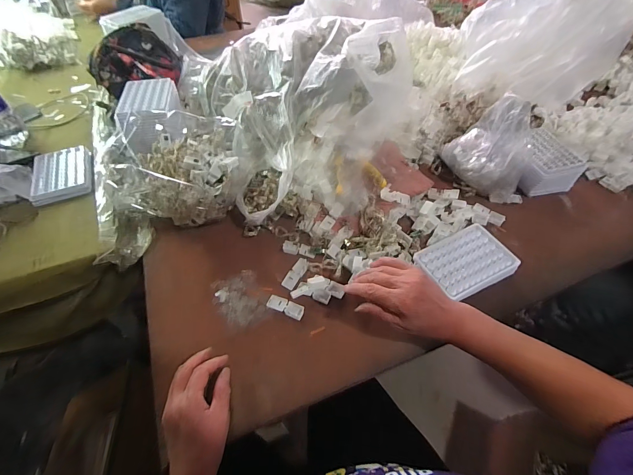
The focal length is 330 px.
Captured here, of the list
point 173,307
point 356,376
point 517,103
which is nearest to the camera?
point 356,376

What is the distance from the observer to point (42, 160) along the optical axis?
0.65 metres

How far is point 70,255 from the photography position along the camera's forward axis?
51.3 centimetres

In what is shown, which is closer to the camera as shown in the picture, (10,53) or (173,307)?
(173,307)

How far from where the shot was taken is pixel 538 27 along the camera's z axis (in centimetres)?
66.7

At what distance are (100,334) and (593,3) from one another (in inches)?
50.79

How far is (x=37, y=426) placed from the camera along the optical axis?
71.7 centimetres

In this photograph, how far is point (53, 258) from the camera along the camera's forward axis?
0.50 m

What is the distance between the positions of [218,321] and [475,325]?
350 millimetres

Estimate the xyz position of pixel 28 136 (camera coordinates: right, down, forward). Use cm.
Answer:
(-64.6, -22.6, 73.3)

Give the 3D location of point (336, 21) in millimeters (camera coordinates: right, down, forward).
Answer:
(44, -468, 707)

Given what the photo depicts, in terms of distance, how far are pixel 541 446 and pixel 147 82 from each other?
1.17m

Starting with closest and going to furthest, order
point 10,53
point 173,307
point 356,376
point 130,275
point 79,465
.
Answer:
point 356,376
point 173,307
point 130,275
point 79,465
point 10,53

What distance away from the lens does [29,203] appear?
591 mm

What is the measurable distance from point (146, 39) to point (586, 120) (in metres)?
1.05

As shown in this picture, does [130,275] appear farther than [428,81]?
No

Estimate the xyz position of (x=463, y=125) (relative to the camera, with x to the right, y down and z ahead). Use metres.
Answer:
(0.319, -0.243, 0.709)

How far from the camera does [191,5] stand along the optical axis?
1183mm

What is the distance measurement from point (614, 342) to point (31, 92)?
5.363 feet

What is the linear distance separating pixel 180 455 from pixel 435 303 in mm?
323

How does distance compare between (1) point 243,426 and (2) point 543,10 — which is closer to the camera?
(1) point 243,426

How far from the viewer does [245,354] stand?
45.1cm

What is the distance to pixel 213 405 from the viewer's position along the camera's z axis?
370mm
